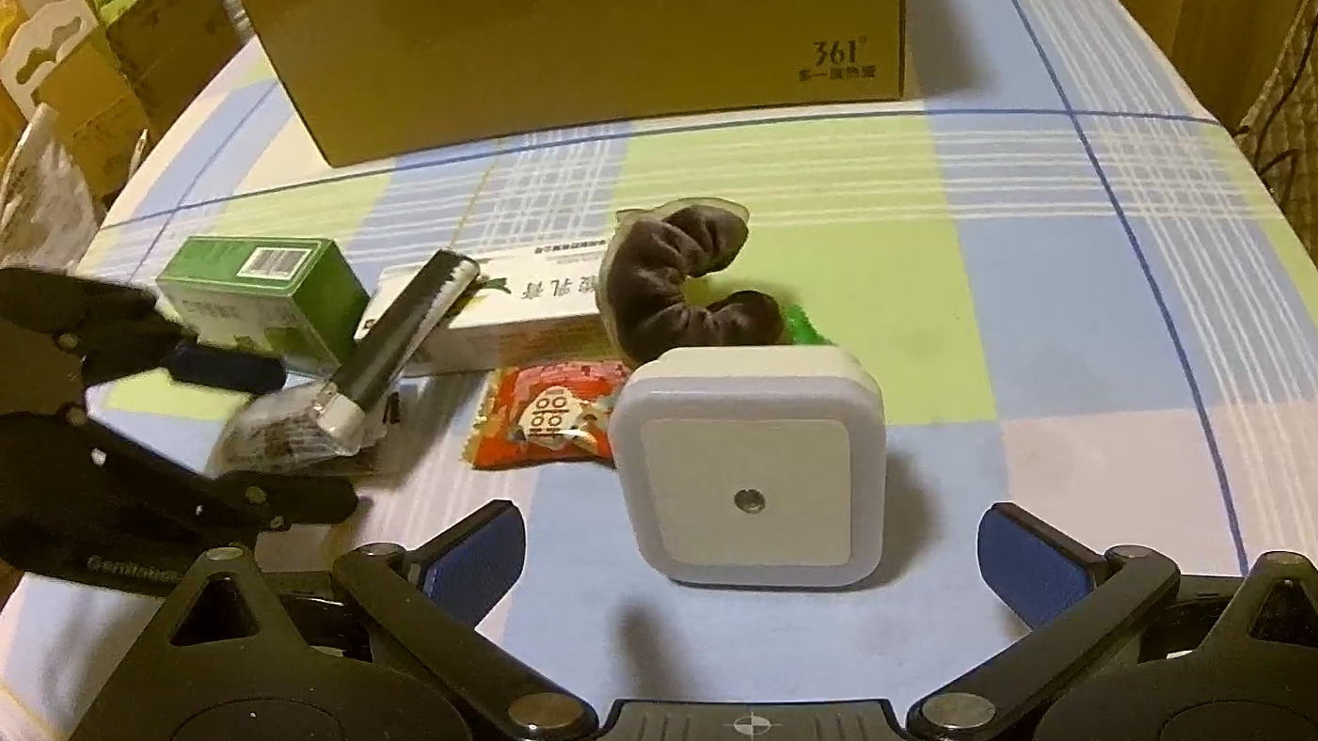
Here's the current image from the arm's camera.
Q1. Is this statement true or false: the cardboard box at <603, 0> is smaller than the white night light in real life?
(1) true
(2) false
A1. 2

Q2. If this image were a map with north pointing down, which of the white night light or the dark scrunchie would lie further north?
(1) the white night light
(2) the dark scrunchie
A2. 1

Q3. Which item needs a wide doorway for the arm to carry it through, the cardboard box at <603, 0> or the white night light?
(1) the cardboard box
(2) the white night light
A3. 1

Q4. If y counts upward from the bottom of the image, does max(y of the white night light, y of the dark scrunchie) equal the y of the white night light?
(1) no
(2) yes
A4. 1

